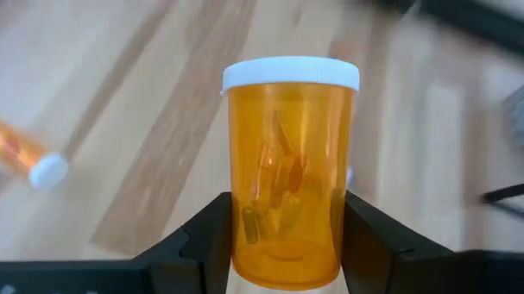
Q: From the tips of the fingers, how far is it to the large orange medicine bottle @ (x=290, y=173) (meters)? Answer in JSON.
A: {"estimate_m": 0.031}
